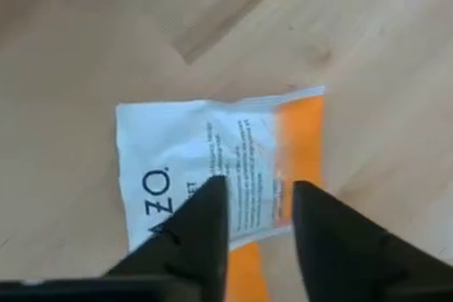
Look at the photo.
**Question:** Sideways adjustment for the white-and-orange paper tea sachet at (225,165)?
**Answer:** Approximately 11 millimetres left.

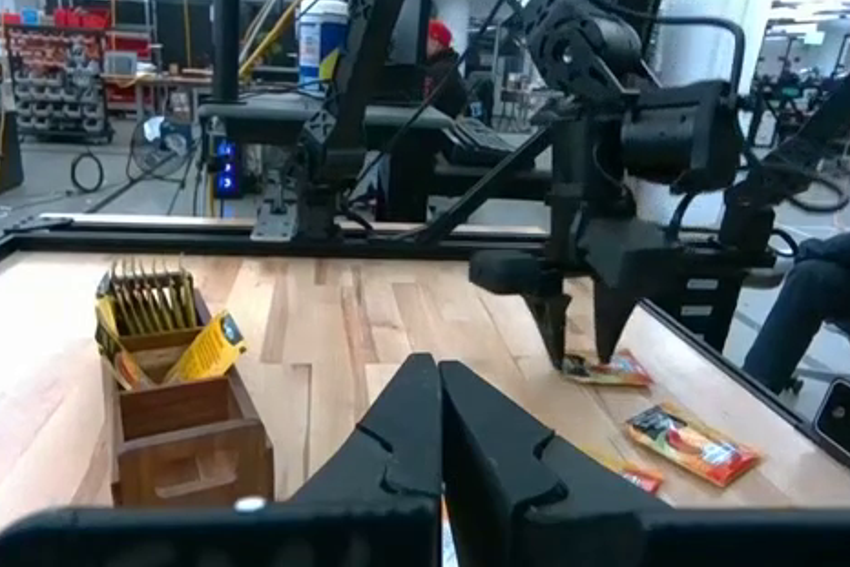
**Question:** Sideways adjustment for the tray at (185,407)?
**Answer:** Approximately 142 millimetres left.

